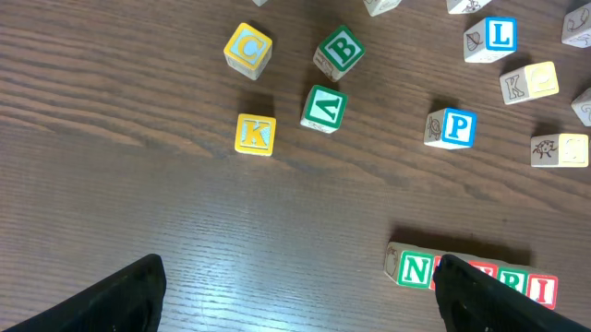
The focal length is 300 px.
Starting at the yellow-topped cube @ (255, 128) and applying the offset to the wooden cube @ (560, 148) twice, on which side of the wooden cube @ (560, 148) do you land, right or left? Right.
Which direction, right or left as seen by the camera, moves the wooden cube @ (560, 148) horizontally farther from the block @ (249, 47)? Right.
